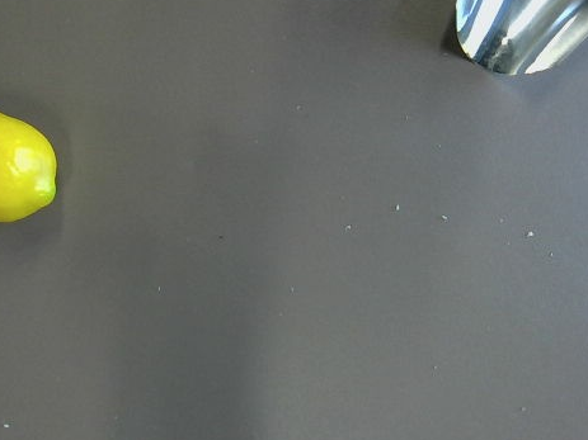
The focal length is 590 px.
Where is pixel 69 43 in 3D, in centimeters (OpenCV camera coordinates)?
(-14.2, -11.1, 36.7)

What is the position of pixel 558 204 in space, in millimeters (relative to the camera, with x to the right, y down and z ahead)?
(159, -9, 361)

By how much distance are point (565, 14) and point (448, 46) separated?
0.065 m

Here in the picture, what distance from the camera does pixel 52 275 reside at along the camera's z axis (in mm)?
366

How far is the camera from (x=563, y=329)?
360 millimetres

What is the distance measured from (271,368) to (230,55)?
0.196m

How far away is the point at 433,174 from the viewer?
362 mm

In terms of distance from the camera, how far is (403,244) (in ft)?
1.188

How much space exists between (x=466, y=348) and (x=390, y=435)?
7.1 centimetres

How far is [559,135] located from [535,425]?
0.177 meters

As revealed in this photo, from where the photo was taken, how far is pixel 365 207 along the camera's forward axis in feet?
1.190

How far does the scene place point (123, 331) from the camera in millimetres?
365

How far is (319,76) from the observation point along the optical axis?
1.195 ft

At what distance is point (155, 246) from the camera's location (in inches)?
14.36

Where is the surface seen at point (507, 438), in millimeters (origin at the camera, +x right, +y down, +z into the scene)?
(130, 133, 360)

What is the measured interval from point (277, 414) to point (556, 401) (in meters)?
0.170

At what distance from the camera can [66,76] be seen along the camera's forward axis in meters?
0.367

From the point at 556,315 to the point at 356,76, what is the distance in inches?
7.44
